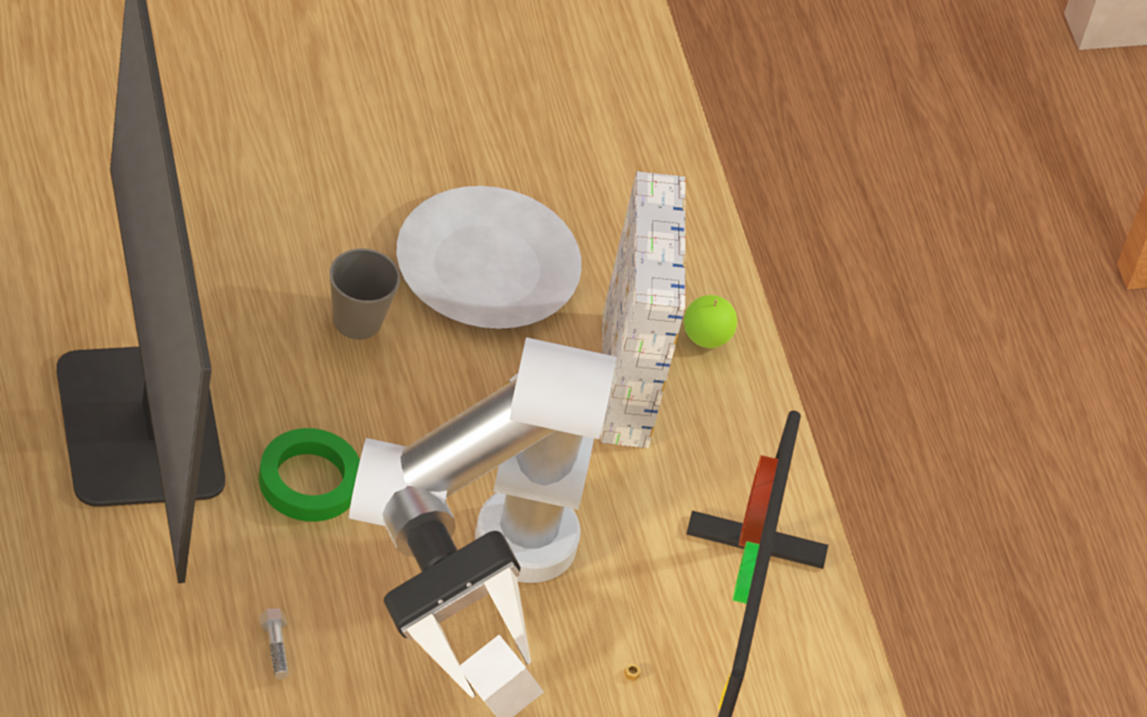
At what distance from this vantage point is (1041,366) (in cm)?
585.3

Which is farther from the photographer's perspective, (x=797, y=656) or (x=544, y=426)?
(x=797, y=656)

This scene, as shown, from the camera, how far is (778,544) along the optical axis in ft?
15.481

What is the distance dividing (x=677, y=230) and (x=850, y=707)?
0.565 metres

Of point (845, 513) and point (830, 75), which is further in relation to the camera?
point (830, 75)

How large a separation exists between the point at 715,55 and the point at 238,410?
160.3 centimetres

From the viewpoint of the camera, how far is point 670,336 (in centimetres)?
463.9

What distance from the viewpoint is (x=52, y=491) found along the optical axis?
463.3 cm

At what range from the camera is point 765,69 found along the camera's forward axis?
6.141 metres

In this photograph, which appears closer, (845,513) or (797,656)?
(797,656)

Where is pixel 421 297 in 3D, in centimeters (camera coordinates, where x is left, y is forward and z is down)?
(17.7, 486.1, -7.2)

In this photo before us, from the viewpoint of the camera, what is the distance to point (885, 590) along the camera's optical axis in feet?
18.250

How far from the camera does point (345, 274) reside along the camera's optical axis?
4.829 meters

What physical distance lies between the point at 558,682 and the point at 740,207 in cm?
152.5

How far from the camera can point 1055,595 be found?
5598 millimetres

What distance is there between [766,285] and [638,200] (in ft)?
3.948

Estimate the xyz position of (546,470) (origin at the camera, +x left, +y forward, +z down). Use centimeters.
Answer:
(2.9, 447.3, 12.0)
